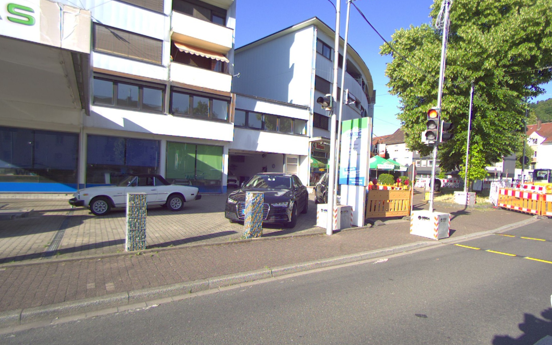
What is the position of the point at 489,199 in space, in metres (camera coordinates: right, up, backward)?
(11.80, -1.42, -16.47)

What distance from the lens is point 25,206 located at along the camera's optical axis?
10.2 m

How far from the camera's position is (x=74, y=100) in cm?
1237

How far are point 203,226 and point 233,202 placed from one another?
932 millimetres

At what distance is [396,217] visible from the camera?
1062cm

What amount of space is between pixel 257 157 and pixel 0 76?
1743 centimetres

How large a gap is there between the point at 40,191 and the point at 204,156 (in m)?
7.86

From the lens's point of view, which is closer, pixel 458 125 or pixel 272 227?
pixel 272 227

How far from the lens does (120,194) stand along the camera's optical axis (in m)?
9.56

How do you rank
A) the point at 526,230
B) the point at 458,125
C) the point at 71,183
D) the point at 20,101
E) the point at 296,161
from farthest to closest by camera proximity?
the point at 296,161, the point at 458,125, the point at 71,183, the point at 20,101, the point at 526,230

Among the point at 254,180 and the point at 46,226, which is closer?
the point at 46,226

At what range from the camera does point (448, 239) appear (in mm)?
7481

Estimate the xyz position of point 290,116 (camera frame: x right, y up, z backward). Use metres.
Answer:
(1.04, 3.79, -20.92)

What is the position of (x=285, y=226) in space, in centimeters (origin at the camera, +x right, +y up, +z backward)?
(25, -139, -796)

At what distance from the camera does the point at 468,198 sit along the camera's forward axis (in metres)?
15.0

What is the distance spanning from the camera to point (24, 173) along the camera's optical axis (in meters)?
13.3

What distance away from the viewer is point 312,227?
7.96 meters

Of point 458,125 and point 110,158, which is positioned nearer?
point 110,158

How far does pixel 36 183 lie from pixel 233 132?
10077 millimetres

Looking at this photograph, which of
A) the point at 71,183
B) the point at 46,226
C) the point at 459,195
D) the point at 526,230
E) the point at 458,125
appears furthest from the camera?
the point at 458,125

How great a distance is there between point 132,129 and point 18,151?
469 centimetres

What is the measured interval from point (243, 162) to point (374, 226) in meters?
19.0

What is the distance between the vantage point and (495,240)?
747cm
